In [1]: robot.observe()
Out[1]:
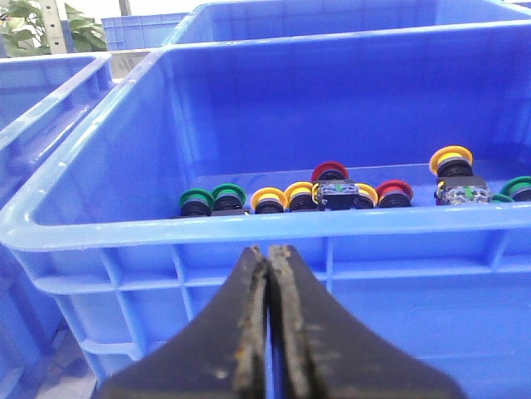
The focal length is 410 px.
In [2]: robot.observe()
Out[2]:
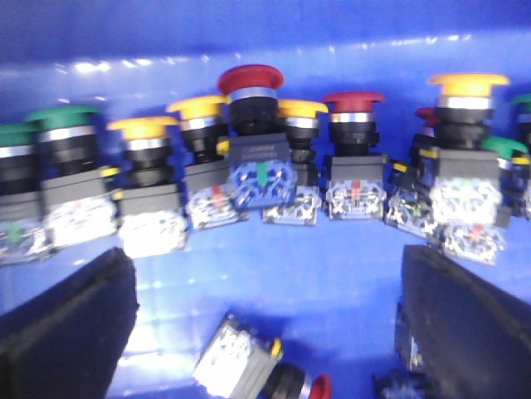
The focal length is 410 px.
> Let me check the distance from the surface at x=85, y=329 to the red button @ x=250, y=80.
My estimate is 6.6 inches.
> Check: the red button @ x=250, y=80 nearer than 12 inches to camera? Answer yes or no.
yes
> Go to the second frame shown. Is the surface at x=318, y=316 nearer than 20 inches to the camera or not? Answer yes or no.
yes
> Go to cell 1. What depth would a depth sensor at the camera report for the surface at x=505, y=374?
Approximately 9.2 inches.
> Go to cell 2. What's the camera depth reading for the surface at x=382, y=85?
Around 10.9 inches.
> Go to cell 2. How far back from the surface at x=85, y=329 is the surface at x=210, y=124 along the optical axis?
About 6.3 inches.
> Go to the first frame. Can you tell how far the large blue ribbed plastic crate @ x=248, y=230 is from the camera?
Its depth is about 6.7 inches.
